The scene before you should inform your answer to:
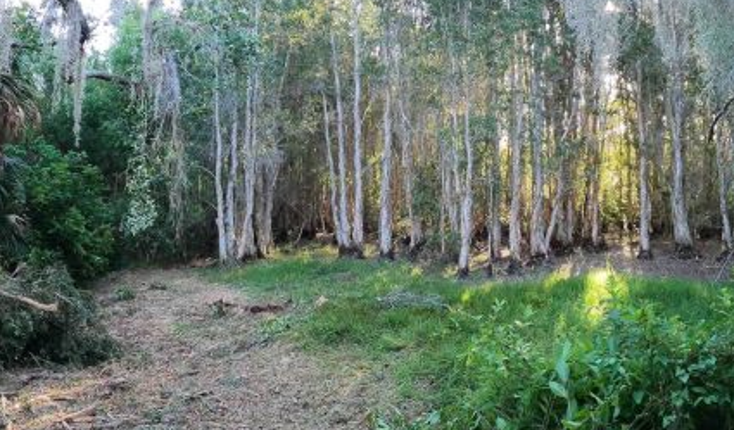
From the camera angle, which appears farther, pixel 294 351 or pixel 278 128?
pixel 278 128

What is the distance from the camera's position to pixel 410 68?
18918 mm

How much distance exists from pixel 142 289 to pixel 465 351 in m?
9.84

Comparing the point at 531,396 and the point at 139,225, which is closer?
the point at 531,396

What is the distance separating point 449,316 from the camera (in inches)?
261

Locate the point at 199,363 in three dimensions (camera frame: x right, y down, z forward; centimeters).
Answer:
(-156, 138, 665)

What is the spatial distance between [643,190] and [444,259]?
5.14m

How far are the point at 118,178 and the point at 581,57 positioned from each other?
12.7 m

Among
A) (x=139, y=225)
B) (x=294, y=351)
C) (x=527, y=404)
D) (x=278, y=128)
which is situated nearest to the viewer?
(x=527, y=404)

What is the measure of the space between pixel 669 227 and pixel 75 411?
19.7 metres

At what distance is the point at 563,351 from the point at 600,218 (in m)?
17.9

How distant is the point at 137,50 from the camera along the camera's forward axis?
10.3 meters

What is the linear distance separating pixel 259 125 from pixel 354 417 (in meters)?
15.6

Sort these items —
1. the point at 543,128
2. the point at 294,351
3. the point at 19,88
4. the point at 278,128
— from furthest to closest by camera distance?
the point at 278,128
the point at 543,128
the point at 19,88
the point at 294,351

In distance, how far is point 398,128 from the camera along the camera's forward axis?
2215 centimetres

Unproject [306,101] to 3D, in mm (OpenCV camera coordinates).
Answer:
(-1844, -3479, 21749)

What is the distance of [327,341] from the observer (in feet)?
22.3

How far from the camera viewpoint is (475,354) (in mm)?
4412

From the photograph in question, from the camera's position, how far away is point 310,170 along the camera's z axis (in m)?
24.0

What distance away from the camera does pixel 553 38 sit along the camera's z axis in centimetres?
1676

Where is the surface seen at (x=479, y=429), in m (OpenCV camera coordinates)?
(0.64, 1.21, 4.03)

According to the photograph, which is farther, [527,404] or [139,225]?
[139,225]

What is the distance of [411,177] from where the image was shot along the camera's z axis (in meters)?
20.3
